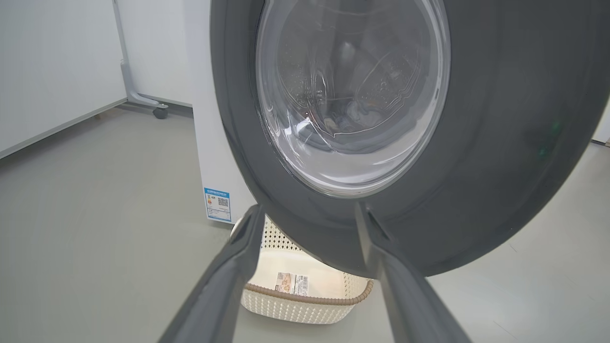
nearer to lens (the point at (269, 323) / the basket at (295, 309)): The basket at (295, 309)
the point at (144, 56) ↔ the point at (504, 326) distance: 1.456m
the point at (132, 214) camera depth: 0.626m
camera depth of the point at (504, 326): 0.538m
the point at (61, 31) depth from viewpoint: 0.686m
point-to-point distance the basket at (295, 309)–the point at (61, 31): 1.049m
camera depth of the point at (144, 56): 0.936m
